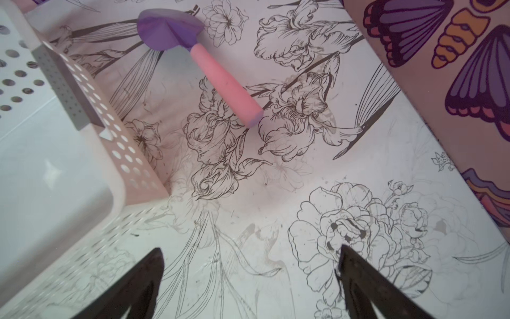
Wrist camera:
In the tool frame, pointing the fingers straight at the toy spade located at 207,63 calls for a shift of 2in to the left and 3in up.
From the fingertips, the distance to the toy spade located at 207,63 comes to 7in.
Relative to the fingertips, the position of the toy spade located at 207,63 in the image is higher.
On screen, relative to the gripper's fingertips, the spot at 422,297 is lower.
